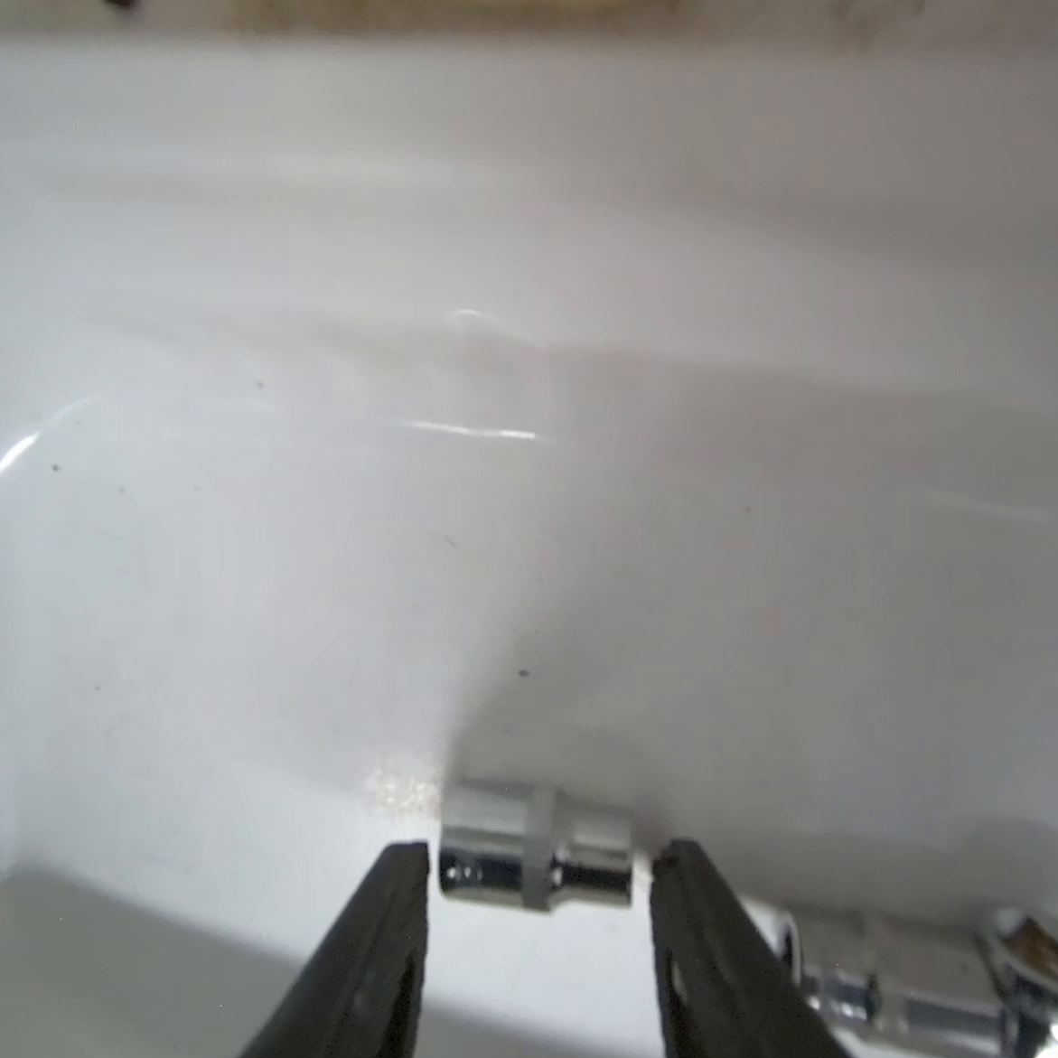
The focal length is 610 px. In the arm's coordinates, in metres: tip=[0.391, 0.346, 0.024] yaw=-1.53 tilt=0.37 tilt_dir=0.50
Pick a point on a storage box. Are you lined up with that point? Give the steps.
Storage box: pixel (216, 609)
Where the gripper would land: (526, 885)
Offset right in the image ≈ -0.057 m
Offset up in the image ≈ 0.037 m
Image right, in the arm's axes = (cos(yaw), sin(yaw)) = (cos(-1.53), sin(-1.53)) = (0.041, -0.999)
Image up, in the arm's axes = (-sin(yaw), cos(yaw)) = (0.999, 0.041)
Move = offset right × image right + offset up × image up = -0.057 × (0.041, -0.999) + 0.037 × (0.999, 0.041) = (0.035, 0.058) m
New position = tip + move = (0.391, 0.346) + (0.035, 0.058) = (0.426, 0.404) m
Distance to move = √(0.035² + 0.058²) = 0.068 m
Lined up (within 0.02 m)? 0.068 ≥ 0.02, so no
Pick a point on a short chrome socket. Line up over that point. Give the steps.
Short chrome socket: pixel (535, 858)
Where the gripper would land: (526, 885)
Offset right in the image ≈ 0.001 m
Offset up in the image ≈ 0.007 m
Image right, in the arm's axes = (cos(yaw), sin(yaw)) = (cos(-1.53), sin(-1.53)) = (0.041, -0.999)
Image up, in the arm's axes = (-sin(yaw), cos(yaw)) = (0.999, 0.041)
Move = offset right × image right + offset up × image up = 0.001 × (0.041, -0.999) + 0.007 × (0.999, 0.041) = (0.007, -0.001) m
New position = tip + move = (0.391, 0.346) + (0.007, -0.001) = (0.398, 0.345) m
Distance to move = √(0.007² + (-0.001)²) = 0.007 m
Lined up before moving (within 0.02 m)? 0.007 < 0.02, so yes
